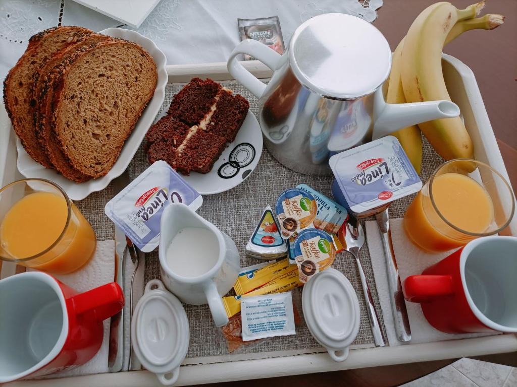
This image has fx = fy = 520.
Looking through the camera, the surface at x=181, y=134 is about 507 mm away.
Going straight from the metal teapot located at x=328, y=92 to the banana located at x=397, y=89 covers 127 mm.
Taking depth into account, the knife located at x=118, y=279 and the white ceramic dish located at x=129, y=144 are 131 mm apart.
Comparing the banana located at x=397, y=89 with the metal teapot, the object at greater depth is the banana.
From the lens, the white ceramic dish located at x=129, y=144 is about 501 mm away.
From where the picture was taken, the surface at x=109, y=77 is about 502 mm away.
The distance between the lens and the brown bread slice located at x=47, y=106 is 456 mm.
